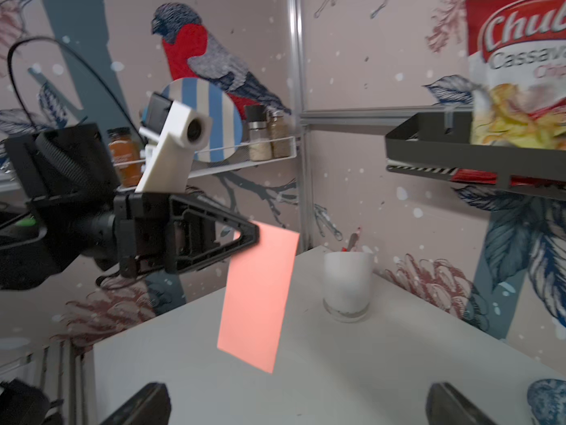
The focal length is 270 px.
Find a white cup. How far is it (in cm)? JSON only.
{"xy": [347, 265], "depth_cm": 57.8}
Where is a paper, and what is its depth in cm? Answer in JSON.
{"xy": [260, 267], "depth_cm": 23.1}
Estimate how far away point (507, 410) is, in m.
0.45
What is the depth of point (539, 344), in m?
0.54
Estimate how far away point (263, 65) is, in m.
0.76
